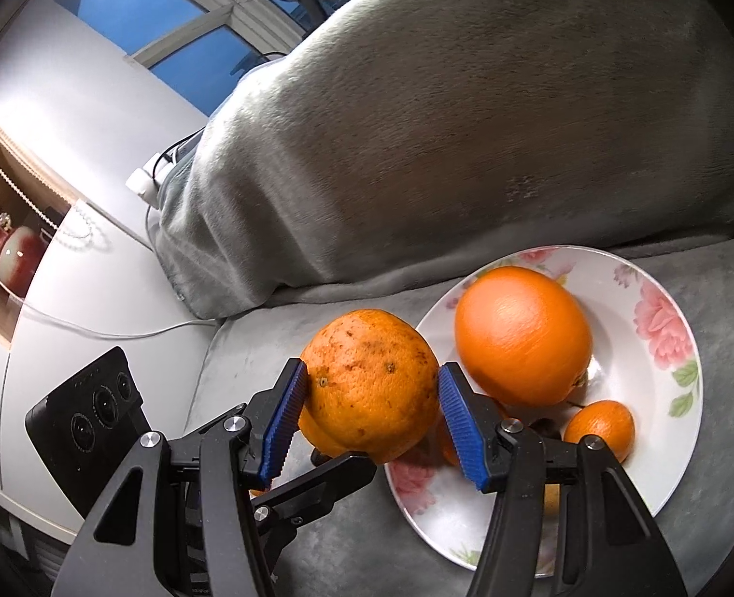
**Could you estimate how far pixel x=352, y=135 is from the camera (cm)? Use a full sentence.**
The camera is separated from pixel x=352, y=135 by 13.3 centimetres.

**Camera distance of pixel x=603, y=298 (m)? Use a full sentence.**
The estimated depth of pixel x=603, y=298 from the camera is 0.121 metres.

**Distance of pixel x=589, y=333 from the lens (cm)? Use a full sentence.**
The estimated depth of pixel x=589, y=333 from the camera is 10.3 centimetres.

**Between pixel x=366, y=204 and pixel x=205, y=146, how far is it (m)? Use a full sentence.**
Between pixel x=205, y=146 and pixel x=366, y=204, the distance is 0.149 metres.

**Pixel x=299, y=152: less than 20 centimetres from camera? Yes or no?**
yes

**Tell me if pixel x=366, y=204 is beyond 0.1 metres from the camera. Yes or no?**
yes

